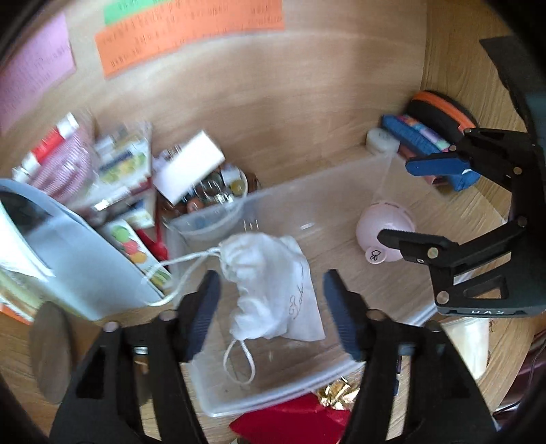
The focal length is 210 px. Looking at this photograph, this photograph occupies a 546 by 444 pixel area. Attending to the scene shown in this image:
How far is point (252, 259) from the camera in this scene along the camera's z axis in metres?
0.137

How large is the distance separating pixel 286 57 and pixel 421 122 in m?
0.271

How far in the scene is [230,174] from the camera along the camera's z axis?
231 mm

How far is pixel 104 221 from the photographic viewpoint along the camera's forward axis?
0.427 ft

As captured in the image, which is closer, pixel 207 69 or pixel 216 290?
pixel 216 290

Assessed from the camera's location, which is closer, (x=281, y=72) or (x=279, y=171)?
(x=281, y=72)

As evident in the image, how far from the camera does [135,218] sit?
0.498 feet

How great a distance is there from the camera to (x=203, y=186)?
208 millimetres

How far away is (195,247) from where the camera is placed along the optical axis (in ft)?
0.667

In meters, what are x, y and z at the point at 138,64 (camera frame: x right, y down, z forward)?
(-0.139, -0.162, 0.136)

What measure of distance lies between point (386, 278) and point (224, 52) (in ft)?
0.993

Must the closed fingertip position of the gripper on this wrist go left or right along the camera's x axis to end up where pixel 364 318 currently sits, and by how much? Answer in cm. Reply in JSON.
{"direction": "right", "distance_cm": 3.7}

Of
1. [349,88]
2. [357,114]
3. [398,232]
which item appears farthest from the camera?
[357,114]

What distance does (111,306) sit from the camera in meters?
0.179

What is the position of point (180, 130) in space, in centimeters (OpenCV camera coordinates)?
(-11.0, -10.8, 21.5)

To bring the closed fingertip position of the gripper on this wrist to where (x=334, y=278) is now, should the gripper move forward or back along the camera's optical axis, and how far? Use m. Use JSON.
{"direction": "back", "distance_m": 0.026}

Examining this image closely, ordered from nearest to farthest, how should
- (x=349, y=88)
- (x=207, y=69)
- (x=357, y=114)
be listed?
(x=207, y=69) → (x=349, y=88) → (x=357, y=114)

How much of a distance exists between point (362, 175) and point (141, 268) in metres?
0.253

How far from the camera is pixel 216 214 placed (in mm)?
187

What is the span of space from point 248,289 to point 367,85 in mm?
343

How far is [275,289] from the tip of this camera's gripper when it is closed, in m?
0.013

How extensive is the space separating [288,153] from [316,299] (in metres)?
0.212

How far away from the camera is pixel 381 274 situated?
0.200 metres

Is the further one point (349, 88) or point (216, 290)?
point (349, 88)

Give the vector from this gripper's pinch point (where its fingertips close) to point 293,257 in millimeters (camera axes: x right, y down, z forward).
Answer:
(17, -6, 38)

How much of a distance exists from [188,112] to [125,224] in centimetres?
14.5

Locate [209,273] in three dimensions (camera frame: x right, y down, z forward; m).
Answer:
(-0.036, 0.029, 0.113)
